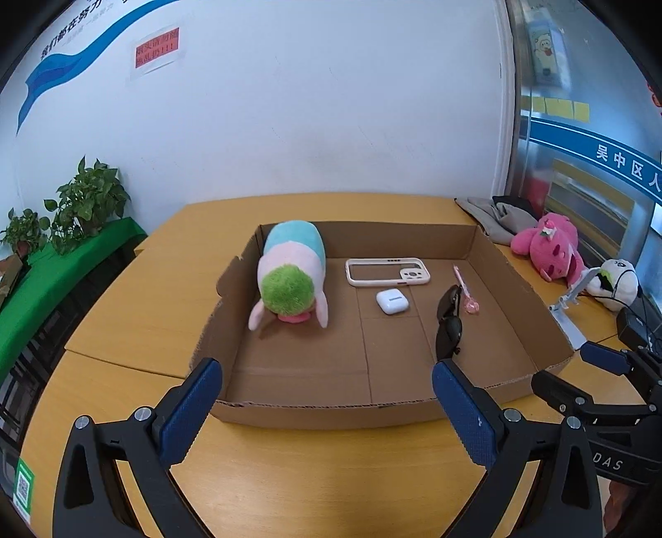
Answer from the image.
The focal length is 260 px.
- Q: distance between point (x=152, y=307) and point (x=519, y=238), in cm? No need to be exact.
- roughly 94 cm
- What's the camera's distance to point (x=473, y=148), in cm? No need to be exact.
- roughly 81 cm
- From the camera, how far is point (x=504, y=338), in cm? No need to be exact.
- roughly 35 cm
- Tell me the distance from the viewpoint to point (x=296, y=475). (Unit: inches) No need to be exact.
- roughly 8 in
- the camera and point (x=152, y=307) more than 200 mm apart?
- yes
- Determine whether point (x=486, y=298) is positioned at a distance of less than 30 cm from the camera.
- no
